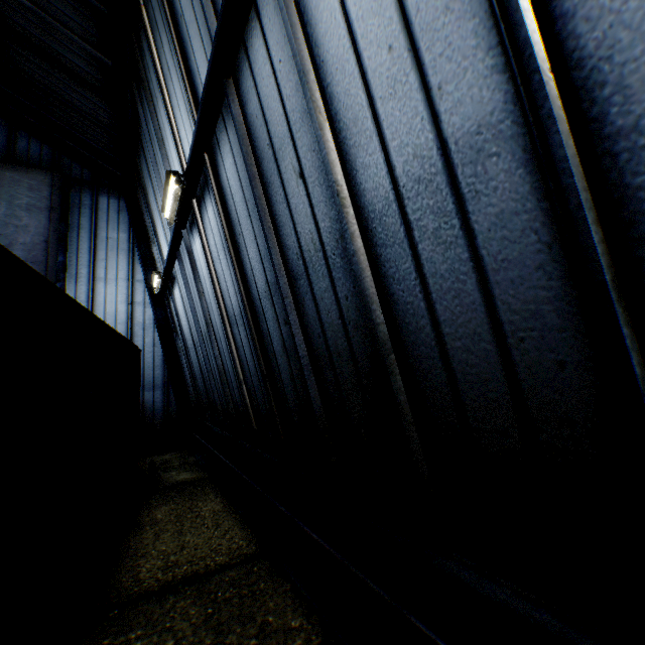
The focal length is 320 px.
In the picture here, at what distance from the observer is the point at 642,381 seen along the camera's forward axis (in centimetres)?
128

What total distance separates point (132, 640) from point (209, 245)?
5.57m

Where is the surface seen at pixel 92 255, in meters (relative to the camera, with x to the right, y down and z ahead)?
(-8.90, -2.59, 12.46)

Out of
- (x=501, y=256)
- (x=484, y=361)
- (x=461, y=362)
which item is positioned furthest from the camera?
(x=461, y=362)

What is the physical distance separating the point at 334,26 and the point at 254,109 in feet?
5.02

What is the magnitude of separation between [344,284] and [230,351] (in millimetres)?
3979

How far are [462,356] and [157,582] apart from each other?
474 centimetres

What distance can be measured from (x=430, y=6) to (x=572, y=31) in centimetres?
81

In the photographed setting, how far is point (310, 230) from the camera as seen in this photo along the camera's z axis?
3148mm

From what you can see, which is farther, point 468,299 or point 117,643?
point 117,643

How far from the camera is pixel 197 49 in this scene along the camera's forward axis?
4633mm

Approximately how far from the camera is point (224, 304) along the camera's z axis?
6262 millimetres

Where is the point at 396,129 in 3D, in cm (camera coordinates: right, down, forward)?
(47, -124, 207)

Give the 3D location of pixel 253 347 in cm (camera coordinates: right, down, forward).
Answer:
(-114, 41, 534)

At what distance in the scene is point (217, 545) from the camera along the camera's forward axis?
4867mm

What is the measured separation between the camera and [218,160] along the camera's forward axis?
4871 mm

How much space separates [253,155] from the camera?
3846 mm

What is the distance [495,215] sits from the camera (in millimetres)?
1669

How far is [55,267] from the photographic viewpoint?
11.4m

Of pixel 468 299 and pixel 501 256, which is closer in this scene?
pixel 501 256

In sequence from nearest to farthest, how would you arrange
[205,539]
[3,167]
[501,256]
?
[501,256]
[205,539]
[3,167]

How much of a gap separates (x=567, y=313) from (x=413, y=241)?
97 cm

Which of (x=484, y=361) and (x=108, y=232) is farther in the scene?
(x=108, y=232)
